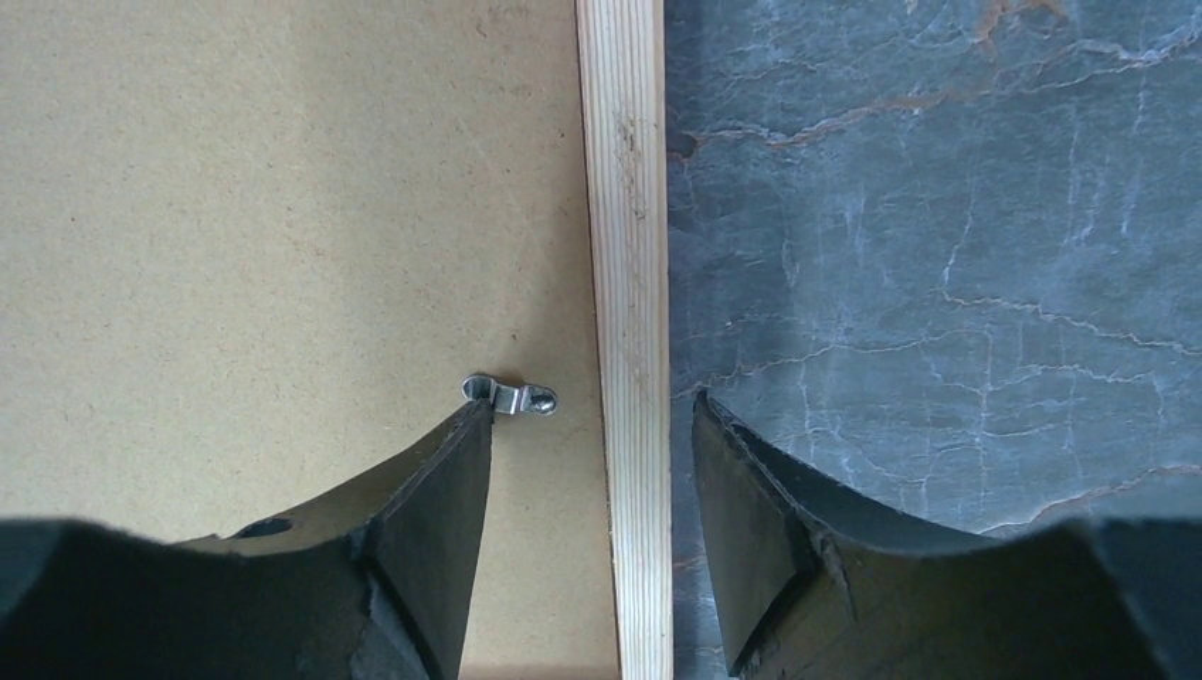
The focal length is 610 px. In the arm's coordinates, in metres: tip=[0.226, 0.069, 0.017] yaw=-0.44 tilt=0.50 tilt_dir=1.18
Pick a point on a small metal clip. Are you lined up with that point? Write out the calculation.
Small metal clip: pixel (515, 400)
Going straight down, the gripper lands at: (593, 388)
Gap right in the picture ≈ -0.021 m
Gap up in the picture ≈ -0.003 m
Picture right, in the arm's axes = (cos(yaw), sin(yaw)) = (cos(-0.44), sin(-0.44)) = (0.905, -0.426)
Picture up, in the arm's axes = (-sin(yaw), cos(yaw)) = (0.426, 0.905)
Move = gap right * picture right + gap up * picture up = -0.021 * (0.905, -0.426) + (-0.003) * (0.426, 0.905) = (-0.020, 0.006) m
Goal = tip + move = (0.226, 0.069) + (-0.020, 0.006) = (0.206, 0.075) m
Length of the move = sqrt((-0.020)^2 + 0.006^2) = 0.021 m
Lined up (within 0.02 m)? 0.021 >= 0.02, so no
